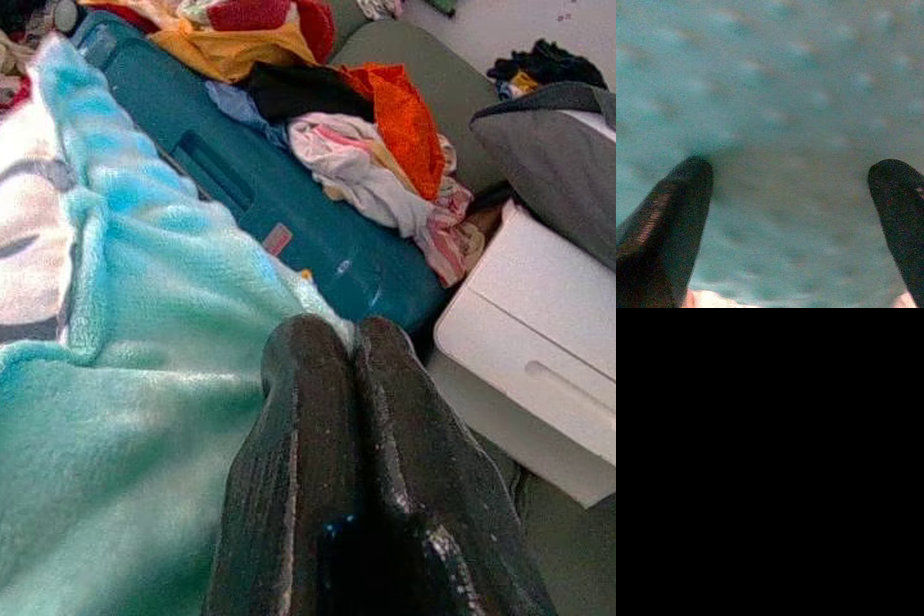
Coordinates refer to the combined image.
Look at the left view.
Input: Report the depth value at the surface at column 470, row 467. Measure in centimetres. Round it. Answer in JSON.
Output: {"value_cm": 6}
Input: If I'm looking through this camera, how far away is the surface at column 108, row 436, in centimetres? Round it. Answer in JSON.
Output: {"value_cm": 8}
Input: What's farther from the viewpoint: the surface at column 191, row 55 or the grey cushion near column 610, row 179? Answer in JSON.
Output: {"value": "surface at column 191, row 55"}
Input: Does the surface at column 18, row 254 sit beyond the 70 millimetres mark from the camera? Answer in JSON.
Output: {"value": true}
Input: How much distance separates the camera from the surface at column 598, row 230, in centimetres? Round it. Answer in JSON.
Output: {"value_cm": 58}
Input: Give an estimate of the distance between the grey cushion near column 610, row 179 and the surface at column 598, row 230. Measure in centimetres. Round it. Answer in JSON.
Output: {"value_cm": 6}
